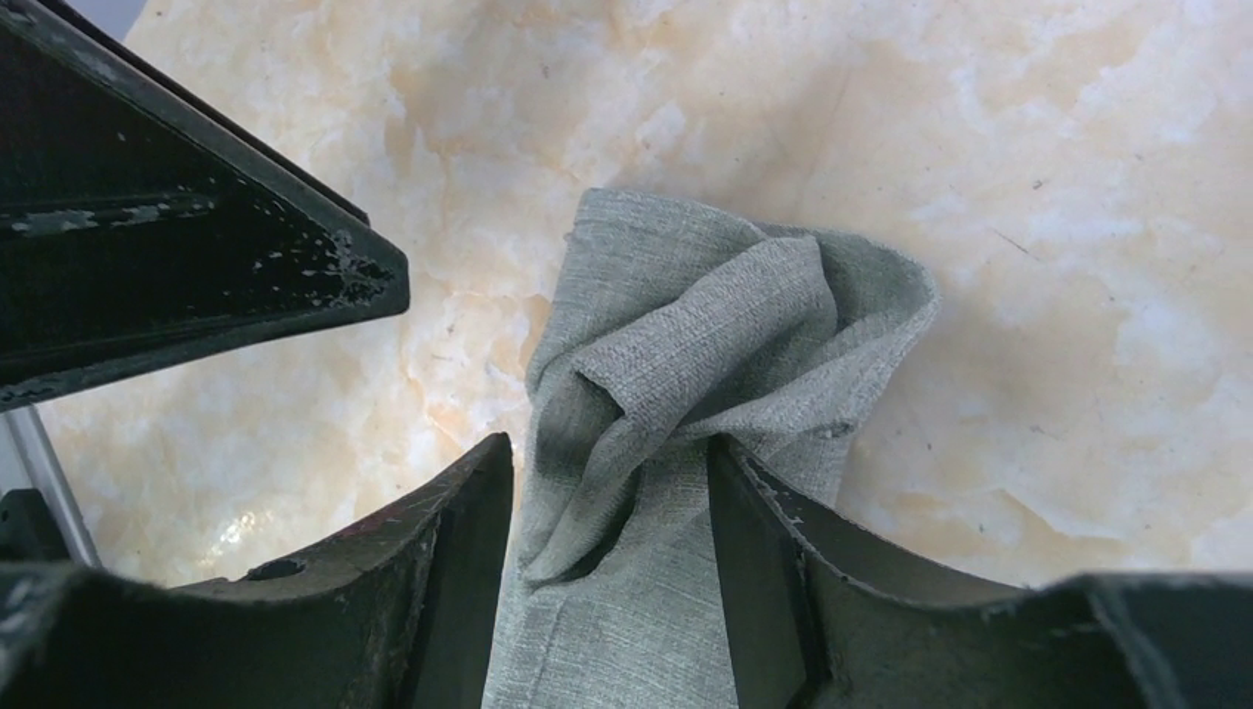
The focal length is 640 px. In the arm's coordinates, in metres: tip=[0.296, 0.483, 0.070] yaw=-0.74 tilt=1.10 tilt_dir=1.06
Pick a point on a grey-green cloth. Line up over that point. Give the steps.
Grey-green cloth: pixel (738, 325)
Where the gripper would land: (609, 446)
Gap right in the picture ≈ 0.028 m
Gap up in the picture ≈ 0.029 m
Picture right, in the arm's axes = (cos(yaw), sin(yaw)) = (cos(-0.74), sin(-0.74)) = (0.738, -0.674)
Picture up, in the arm's axes = (-sin(yaw), cos(yaw)) = (0.674, 0.738)
Move = gap right × picture right + gap up × picture up = 0.028 × (0.738, -0.674) + 0.029 × (0.674, 0.738) = (0.040, 0.003) m
Goal = tip + move = (0.296, 0.483) + (0.040, 0.003) = (0.336, 0.486) m
Distance to move = √(0.040² + 0.003²) = 0.040 m
Lined up before the move (within 0.02 m)? 0.040 ≥ 0.02, so no
